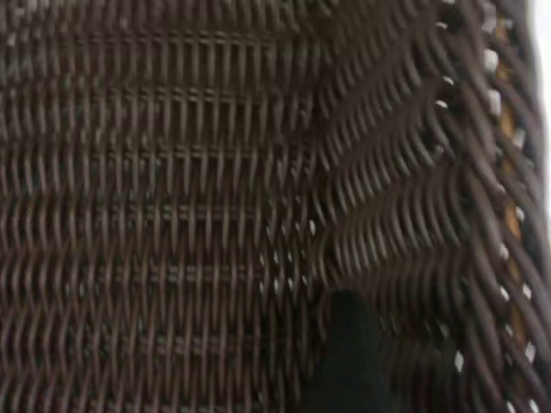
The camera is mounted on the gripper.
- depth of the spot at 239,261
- about 182 mm
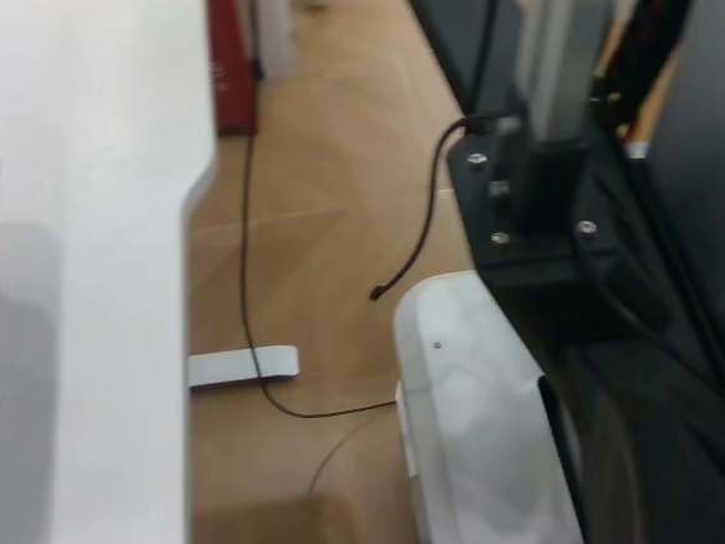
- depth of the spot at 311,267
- about 1530 mm
